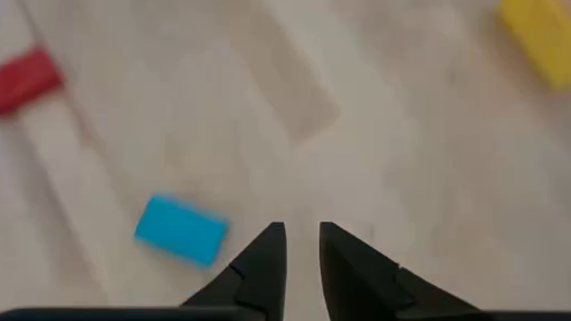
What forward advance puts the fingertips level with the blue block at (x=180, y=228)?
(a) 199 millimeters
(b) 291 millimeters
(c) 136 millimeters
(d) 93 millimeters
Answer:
c
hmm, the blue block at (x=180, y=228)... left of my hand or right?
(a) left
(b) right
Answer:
a
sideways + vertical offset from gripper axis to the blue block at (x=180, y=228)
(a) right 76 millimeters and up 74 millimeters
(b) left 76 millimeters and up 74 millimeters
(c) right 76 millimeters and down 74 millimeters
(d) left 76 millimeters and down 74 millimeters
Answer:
d
